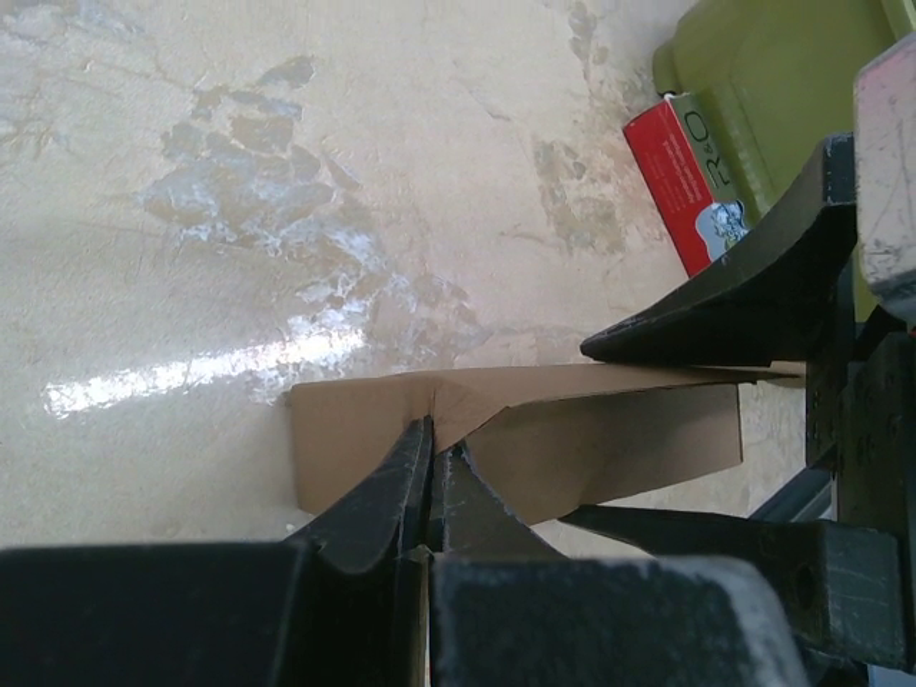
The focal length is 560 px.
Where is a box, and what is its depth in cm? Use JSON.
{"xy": [681, 165], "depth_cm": 40.6}
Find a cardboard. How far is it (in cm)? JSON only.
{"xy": [561, 437], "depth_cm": 18.4}
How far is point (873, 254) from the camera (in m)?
0.071
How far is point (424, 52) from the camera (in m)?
0.323
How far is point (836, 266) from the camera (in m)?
0.142
